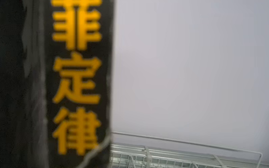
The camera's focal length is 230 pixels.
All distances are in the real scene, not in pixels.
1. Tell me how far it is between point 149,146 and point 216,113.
131 mm
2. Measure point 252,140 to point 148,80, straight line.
217 mm
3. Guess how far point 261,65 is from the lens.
452 mm
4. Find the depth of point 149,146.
447 mm
